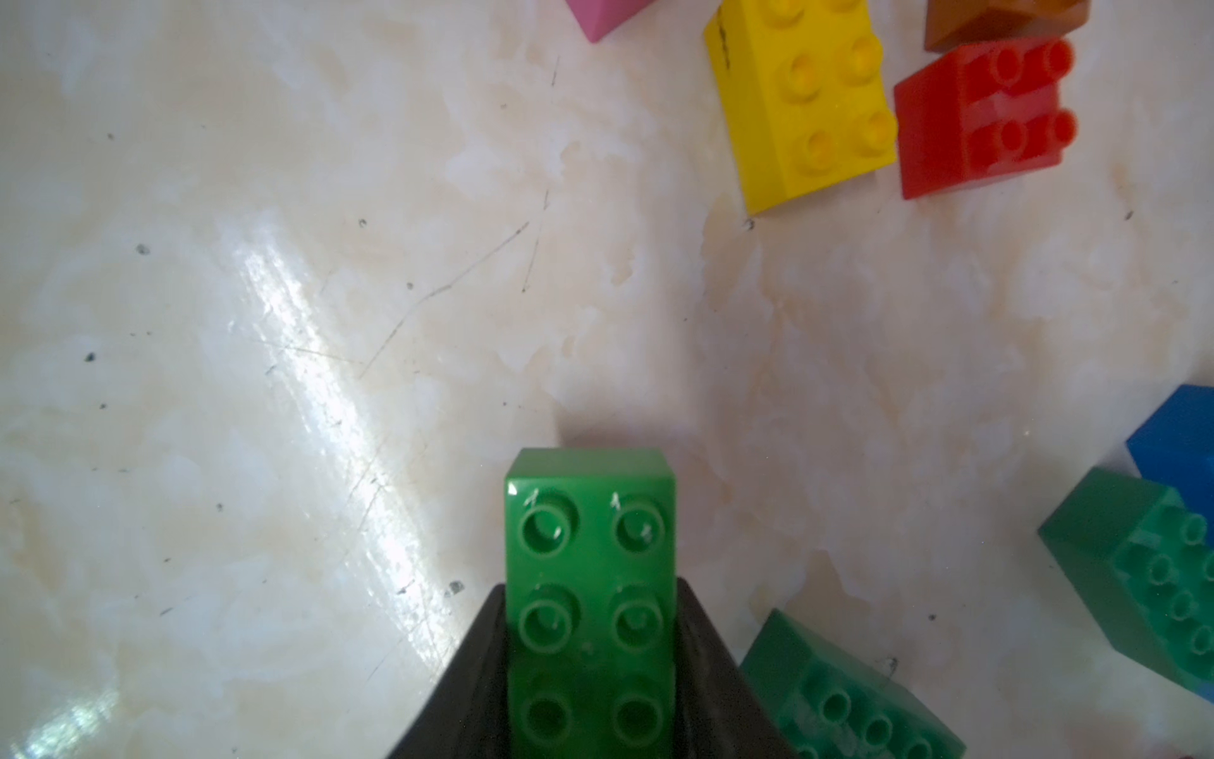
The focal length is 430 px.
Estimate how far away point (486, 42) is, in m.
0.107
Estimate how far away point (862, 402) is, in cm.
13.4
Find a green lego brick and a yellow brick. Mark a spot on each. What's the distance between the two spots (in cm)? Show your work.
Green lego brick: pixel (588, 501), depth ≈ 8.1 cm
Yellow brick: pixel (794, 54), depth ≈ 9.7 cm
Difference in the image plane ≈ 10.2 cm
Depth difference = 9.7 - 8.1 = 1.6 cm
Straight-line distance = √(difference in the image plane² + depth difference²) = √(10.2² + 1.6²) = 10.3 cm
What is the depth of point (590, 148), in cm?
11.3
